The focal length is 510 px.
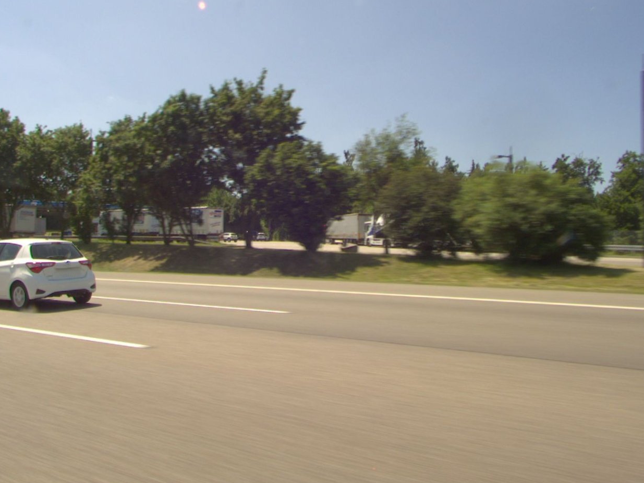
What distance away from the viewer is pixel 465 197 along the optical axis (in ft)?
78.1

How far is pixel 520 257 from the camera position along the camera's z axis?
21975 mm

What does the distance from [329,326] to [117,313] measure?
172 inches

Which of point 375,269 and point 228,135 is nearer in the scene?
point 375,269

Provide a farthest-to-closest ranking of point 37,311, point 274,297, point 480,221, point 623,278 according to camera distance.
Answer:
point 480,221 → point 623,278 → point 274,297 → point 37,311

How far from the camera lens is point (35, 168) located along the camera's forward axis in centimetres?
3890

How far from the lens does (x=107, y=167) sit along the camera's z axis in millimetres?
34774

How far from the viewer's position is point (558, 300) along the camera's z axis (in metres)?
12.4

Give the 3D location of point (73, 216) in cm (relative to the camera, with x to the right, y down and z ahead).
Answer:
(-1882, -180, 3753)

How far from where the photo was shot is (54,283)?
33.1ft

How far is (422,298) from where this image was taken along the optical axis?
12.7 meters

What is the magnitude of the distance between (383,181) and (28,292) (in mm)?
20972

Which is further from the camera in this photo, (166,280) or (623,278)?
(623,278)

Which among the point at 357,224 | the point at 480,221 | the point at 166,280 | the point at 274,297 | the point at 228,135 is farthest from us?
the point at 357,224

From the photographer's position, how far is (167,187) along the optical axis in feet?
96.5

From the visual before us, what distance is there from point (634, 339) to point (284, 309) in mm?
6023

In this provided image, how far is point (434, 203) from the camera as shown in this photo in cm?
2472

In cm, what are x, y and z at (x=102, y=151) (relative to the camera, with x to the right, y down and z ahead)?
(-1555, -613, 3527)

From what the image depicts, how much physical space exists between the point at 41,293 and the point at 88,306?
110 cm

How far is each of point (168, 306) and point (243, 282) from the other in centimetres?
574

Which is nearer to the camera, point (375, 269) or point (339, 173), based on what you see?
point (375, 269)

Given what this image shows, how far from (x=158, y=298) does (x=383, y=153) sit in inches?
740

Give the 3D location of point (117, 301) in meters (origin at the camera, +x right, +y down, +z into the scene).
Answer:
(-4.56, 1.29, 11.13)
